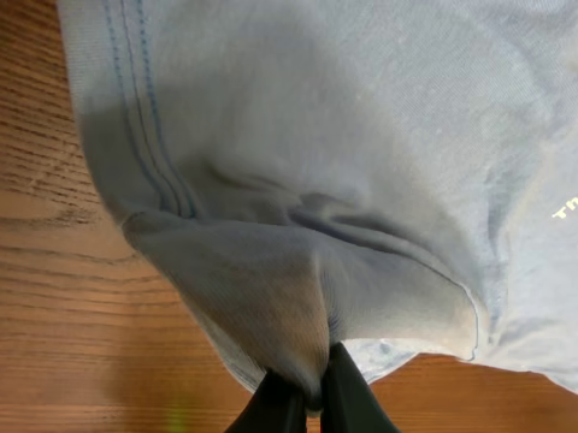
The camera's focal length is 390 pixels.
Input: Is pixel (171,379) nearer than 40 centimeters to the camera or not? True or false?
Output: True
Input: I need to know: is pixel (190,75) nearer the camera than pixel (130,355) is? True or false?
Output: True
Input: How far off is pixel (512,304) from whoever took this picture in cm?
Output: ~23.0 centimeters
Input: What depth does the camera see pixel (548,184) at in cm?
Output: ~17.9 centimeters
Input: Is pixel (312,125) more distant from the camera than 8 centimeters? True or false?
Output: True
Input: Tell me if pixel (148,241) is beyond 20 centimeters from the camera. True or false?
Output: False
Input: If I drew a straight line from pixel (312,125) to pixel (130,355), how long would it be in cm?
Output: ~13.8 centimeters
